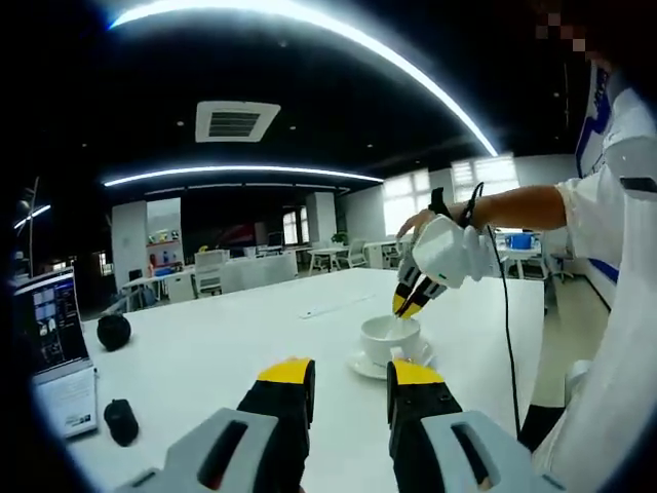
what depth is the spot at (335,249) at About 4458 millimetres
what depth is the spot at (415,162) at About 4515 millimetres
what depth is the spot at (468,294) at About 650 millimetres
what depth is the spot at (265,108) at About 1764 millimetres
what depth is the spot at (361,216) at About 6383 millimetres
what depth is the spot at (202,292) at About 2552 millimetres
